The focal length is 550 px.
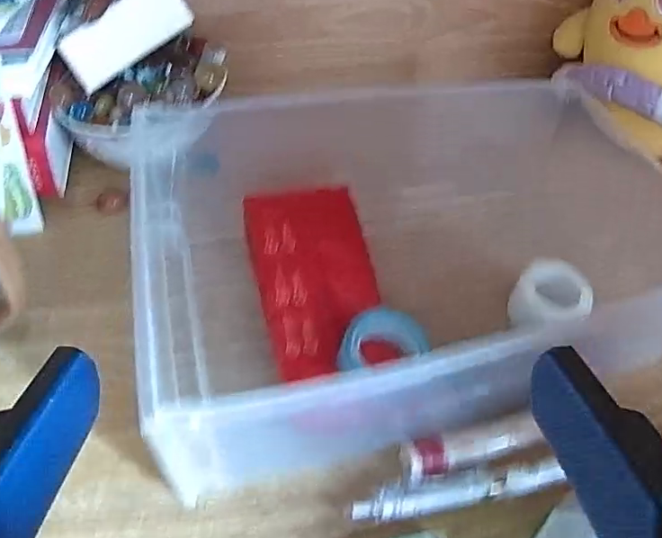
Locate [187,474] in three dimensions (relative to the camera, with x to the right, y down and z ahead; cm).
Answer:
(-4.9, 7.3, 18.1)

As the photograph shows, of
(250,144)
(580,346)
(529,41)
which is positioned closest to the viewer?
(580,346)

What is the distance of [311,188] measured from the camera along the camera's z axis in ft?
0.923

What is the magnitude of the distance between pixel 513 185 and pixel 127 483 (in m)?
0.279

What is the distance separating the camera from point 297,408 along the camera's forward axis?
0.158 metres

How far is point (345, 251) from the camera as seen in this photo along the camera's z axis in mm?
267

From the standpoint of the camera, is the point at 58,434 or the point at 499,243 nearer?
the point at 58,434

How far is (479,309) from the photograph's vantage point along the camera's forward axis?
0.274 m

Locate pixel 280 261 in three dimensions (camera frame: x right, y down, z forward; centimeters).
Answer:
(-2.4, -0.3, 25.8)

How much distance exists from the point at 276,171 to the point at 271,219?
33 mm

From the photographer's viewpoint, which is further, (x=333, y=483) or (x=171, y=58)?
(x=171, y=58)

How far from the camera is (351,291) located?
25.7 cm

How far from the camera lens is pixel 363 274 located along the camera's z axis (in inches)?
10.34

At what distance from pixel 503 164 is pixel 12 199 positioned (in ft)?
0.976

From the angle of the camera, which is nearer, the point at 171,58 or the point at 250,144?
the point at 250,144

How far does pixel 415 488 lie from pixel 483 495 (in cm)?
2.8

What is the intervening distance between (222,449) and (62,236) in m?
0.185

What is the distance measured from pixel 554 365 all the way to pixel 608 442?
0.077ft

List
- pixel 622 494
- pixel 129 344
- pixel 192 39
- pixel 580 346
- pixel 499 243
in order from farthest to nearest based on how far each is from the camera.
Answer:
pixel 192 39 > pixel 499 243 > pixel 129 344 > pixel 580 346 > pixel 622 494

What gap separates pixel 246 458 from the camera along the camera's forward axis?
0.185 metres

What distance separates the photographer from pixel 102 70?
10.71 inches

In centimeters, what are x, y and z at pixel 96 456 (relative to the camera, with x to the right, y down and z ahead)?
(-9.7, 8.2, 20.9)

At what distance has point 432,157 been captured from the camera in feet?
1.023
